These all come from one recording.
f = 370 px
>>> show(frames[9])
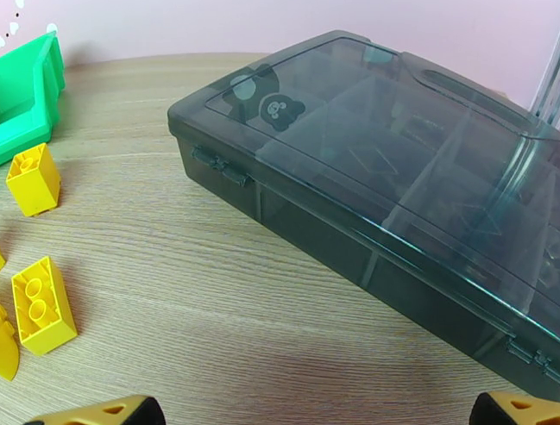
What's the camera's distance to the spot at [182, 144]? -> 22.0 cm.
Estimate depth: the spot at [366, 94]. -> 22.6 cm.
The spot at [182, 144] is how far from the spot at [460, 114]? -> 18.4 cm.
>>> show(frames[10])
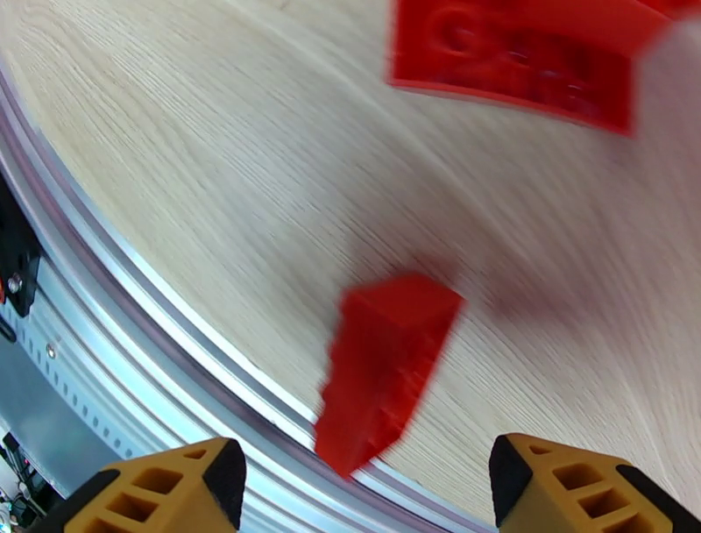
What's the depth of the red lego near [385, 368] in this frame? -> 9.0 cm.
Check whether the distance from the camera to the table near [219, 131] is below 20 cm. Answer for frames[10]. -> Yes.
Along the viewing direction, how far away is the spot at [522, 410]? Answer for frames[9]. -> 6.4 cm.
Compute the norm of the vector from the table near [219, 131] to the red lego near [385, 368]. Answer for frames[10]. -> 8.7 cm.
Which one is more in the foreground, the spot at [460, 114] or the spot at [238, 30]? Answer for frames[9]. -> The spot at [460, 114].
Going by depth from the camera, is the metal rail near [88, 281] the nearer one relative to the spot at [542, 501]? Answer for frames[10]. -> No.
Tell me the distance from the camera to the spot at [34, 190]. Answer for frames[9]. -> 21.5 cm.
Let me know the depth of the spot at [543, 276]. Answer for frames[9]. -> 13.0 cm.
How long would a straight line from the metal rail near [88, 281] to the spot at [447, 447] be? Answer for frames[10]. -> 18.3 cm.
